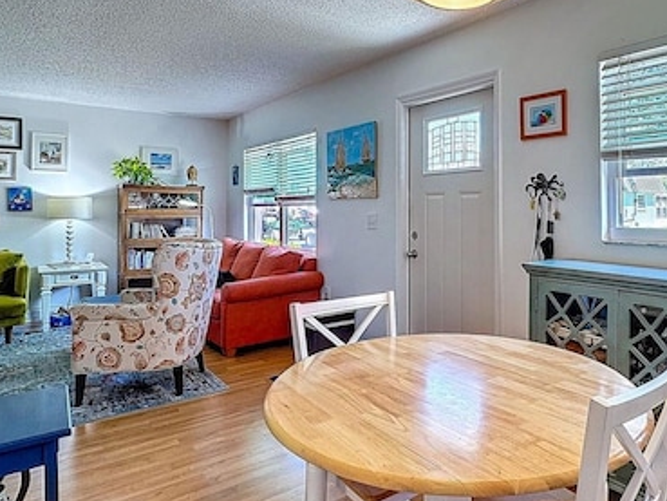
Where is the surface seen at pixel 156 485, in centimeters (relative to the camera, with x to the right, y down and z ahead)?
(-75, 103, 240)

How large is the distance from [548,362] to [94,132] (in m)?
5.98

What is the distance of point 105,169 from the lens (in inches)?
242

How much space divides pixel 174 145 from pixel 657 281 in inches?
237

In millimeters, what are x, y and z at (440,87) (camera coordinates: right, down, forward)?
(758, -1142, 3155)

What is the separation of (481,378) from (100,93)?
5.26 m

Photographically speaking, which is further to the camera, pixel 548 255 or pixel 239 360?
pixel 239 360

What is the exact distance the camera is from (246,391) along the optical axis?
3493 millimetres

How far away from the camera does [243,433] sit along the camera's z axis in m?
2.86

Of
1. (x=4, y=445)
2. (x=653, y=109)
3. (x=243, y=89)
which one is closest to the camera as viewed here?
(x=4, y=445)

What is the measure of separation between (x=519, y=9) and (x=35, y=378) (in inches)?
162

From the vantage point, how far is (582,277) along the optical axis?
193 centimetres

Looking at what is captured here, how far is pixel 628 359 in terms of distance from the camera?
1.79m

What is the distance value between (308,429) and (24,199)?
18.8 ft

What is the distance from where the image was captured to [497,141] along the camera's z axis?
2.72m

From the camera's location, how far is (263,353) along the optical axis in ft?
14.5

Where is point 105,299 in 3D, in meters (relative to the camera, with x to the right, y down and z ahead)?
(-1.89, 0.39, 4.59)

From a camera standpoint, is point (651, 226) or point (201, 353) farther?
point (201, 353)

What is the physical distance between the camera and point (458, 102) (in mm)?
3127

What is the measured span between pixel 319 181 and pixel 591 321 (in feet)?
10.4

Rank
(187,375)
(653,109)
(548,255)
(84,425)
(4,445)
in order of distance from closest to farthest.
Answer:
(4,445) → (653,109) → (548,255) → (84,425) → (187,375)

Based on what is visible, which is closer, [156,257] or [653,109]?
[653,109]

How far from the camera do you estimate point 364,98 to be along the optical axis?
398 centimetres
